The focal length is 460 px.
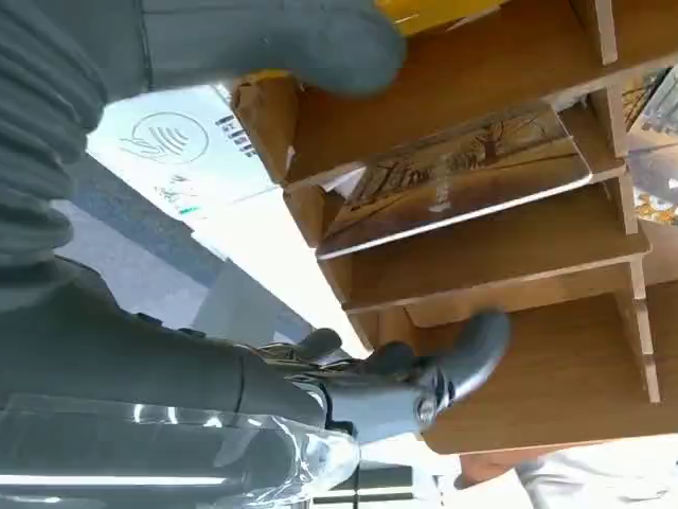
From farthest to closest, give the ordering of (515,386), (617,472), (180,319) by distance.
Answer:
(180,319)
(617,472)
(515,386)

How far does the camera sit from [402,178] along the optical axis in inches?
4.70

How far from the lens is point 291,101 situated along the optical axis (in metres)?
0.166

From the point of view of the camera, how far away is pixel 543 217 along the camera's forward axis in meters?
0.151

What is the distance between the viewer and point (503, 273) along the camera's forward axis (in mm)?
147

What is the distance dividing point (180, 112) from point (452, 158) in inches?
4.98

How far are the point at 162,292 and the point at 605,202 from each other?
81.19 inches

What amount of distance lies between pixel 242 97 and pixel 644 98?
0.442 feet

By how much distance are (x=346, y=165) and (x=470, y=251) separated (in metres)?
0.054

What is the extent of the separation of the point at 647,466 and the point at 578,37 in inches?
35.54

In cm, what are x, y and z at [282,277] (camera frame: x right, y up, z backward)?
(-4.2, -1.7, -35.3)

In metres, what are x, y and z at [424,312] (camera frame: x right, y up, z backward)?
(0.043, -0.029, -0.226)

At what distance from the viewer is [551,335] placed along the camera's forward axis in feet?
0.657

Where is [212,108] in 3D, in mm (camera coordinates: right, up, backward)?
(-51, 59, -190)

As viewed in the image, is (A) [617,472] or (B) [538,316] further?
(A) [617,472]

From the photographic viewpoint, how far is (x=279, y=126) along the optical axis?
15.4cm

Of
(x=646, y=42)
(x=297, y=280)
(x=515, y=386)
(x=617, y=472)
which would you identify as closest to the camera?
(x=646, y=42)

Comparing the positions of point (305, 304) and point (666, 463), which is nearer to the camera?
point (305, 304)

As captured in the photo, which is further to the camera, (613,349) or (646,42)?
(613,349)

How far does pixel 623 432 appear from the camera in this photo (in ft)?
0.548

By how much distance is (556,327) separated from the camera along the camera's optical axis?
0.661 feet

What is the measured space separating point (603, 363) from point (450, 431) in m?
0.072

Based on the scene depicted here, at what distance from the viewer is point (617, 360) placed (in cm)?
18.2
